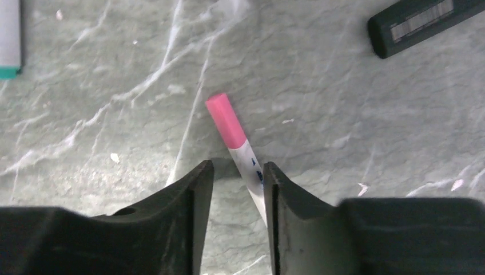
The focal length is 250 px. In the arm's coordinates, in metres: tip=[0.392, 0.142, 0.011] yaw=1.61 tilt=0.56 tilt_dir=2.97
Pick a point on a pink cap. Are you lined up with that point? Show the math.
Pink cap: pixel (218, 103)
Where the gripper would land: (237, 167)
Gap right in the picture ≈ -0.009 m
Gap up in the picture ≈ 0.039 m
Picture right, in the arm's axes = (cos(yaw), sin(yaw)) = (cos(1.61), sin(1.61)) = (-0.039, 0.999)
Picture up, in the arm's axes = (-sin(yaw), cos(yaw)) = (-0.999, -0.039)
Move = gap right · picture right + gap up · picture up = -0.009 · (-0.039, 0.999) + 0.039 · (-0.999, -0.039) = (-0.039, -0.011) m
Goal = tip + move = (0.392, 0.142) + (-0.039, -0.011) = (0.353, 0.131) m
Length of the move = √((-0.039)² + (-0.011)²) = 0.041 m
Lined up (within 0.02 m)? 0.041 ≥ 0.02, so no
